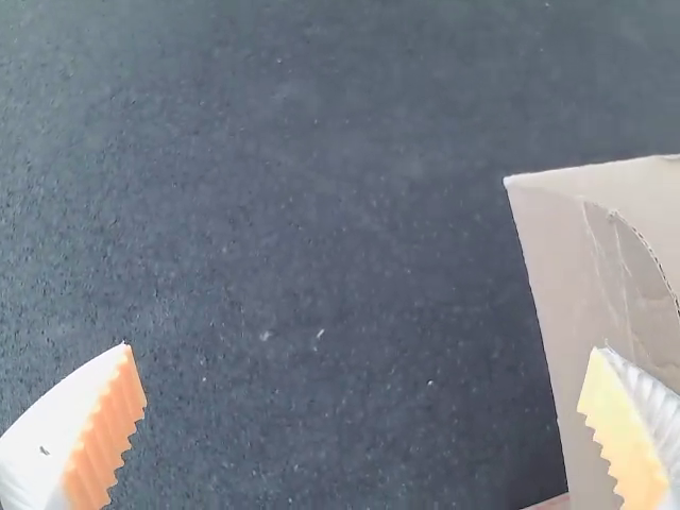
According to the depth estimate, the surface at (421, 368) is 270 mm from the camera.
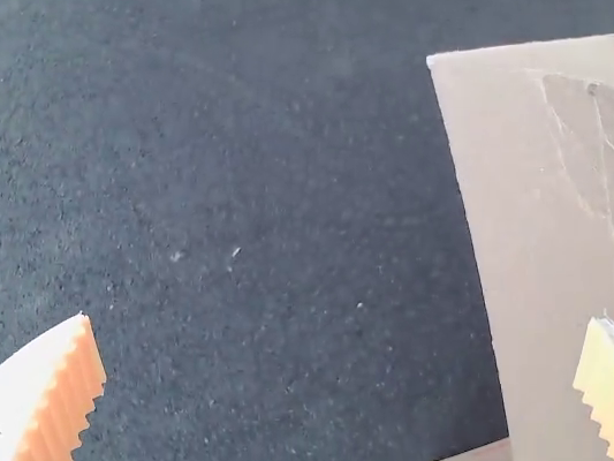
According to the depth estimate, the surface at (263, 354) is 255 mm from the camera.
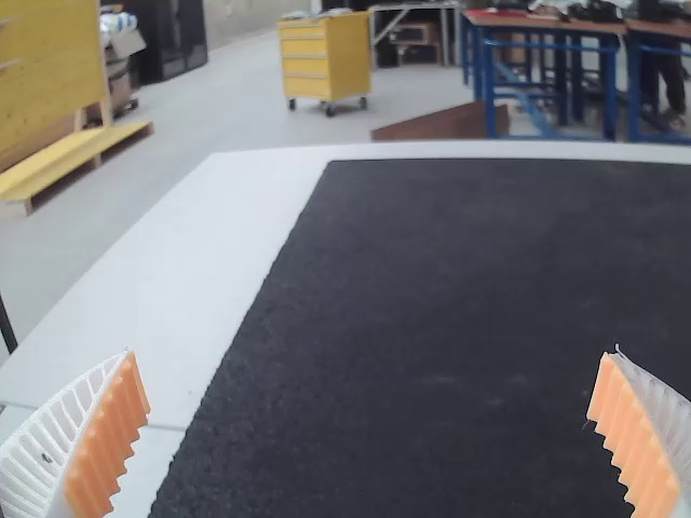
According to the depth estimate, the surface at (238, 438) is 390 mm from the camera.
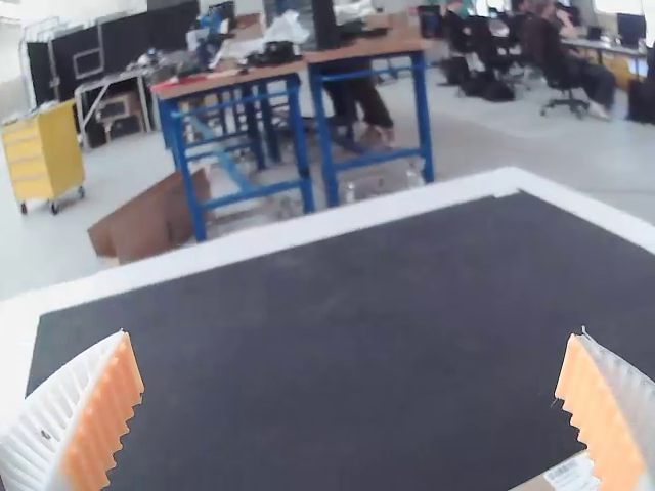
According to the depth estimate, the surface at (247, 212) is 2921 mm from the camera.
